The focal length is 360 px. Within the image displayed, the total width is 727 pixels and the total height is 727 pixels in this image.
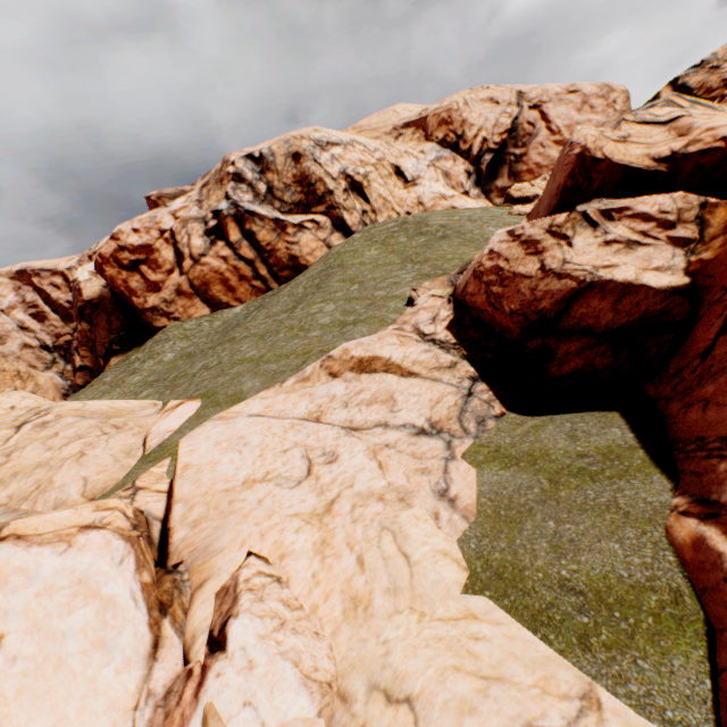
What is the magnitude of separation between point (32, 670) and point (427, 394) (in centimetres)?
895

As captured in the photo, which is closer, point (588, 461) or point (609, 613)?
point (609, 613)

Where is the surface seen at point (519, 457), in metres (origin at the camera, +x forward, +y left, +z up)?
(8.27, -3.55, -2.13)

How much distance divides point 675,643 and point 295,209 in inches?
1521

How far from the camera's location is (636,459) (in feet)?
22.3

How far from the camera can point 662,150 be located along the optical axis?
10258 millimetres

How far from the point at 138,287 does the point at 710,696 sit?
4456 cm

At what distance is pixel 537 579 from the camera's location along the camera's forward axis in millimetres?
5613

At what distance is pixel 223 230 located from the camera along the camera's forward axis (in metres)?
34.3

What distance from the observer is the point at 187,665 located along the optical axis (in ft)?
16.4

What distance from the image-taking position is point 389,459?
892cm

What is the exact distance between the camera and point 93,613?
4.87 m

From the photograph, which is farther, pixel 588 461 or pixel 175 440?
pixel 175 440

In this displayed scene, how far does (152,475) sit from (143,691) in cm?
676

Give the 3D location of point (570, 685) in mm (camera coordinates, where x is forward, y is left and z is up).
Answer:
(4184, -2386, -3706)

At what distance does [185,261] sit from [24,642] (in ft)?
118

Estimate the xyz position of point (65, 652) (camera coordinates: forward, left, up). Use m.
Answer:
(4.64, 3.80, -3.69)

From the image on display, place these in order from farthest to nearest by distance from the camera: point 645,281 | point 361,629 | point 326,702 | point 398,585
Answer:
point 645,281 > point 398,585 > point 361,629 > point 326,702

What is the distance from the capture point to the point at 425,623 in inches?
210

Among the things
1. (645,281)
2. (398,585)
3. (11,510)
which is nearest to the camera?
(398,585)

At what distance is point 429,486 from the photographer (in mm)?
8078

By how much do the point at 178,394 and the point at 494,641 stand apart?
58.4ft
